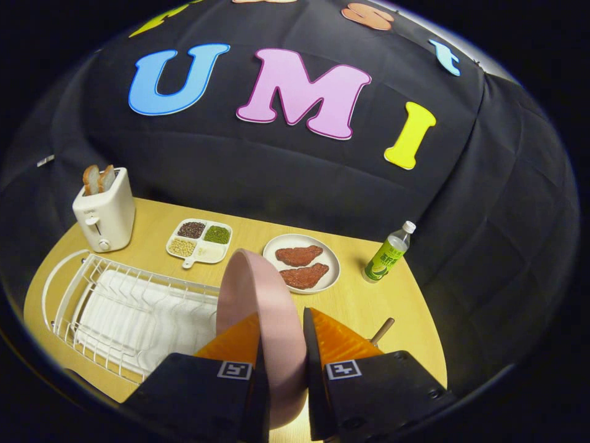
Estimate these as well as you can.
### I want to know how far the wooden table at (372, 301) is from the camera.
about 435 mm

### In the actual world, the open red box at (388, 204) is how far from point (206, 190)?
I can't tell, because I don't see any open red box.

### Give me the depth of point (453, 168).
about 682 mm

### Give a pixel on the green bottle, and its distance along the optical axis in millimetres.
(388, 253), 443 mm

### Compute the depth of the pink plate in camera coordinates.
about 107 mm

